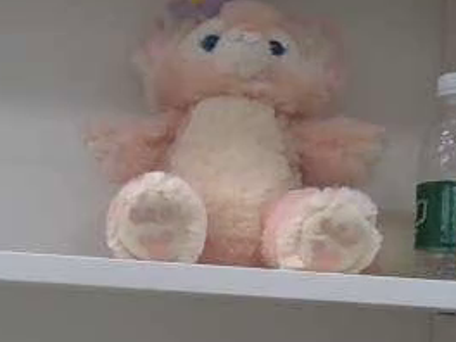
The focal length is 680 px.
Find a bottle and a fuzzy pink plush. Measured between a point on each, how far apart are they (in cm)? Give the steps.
Bottle: pixel (455, 152), depth ≈ 54.6 cm
Fuzzy pink plush: pixel (244, 170), depth ≈ 53.2 cm
Gap in the image plane ≈ 17.2 cm
Depth gap = 54.6 - 53.2 = 1.4 cm
Distance = sqrt(gap in the image plane^2 + depth gap^2) = sqrt(17.2^2 + 1.4^2) = 17.3 cm
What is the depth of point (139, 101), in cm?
67.6
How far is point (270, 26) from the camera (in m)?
0.578
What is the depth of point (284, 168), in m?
0.549
